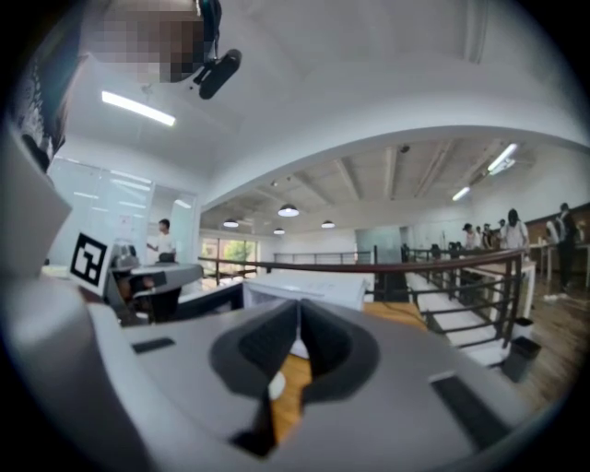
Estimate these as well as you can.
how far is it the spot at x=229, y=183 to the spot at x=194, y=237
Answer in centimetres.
Approximately 145.2 cm
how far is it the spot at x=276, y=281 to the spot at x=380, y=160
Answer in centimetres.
Approximately 404.9 cm
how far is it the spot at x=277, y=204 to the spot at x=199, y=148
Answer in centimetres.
Approximately 340.7 cm
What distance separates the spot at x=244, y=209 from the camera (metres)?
Approximately 5.481 m
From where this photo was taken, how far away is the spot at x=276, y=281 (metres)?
Approximately 0.509 m
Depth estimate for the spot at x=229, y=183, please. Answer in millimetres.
Approximately 2228 mm
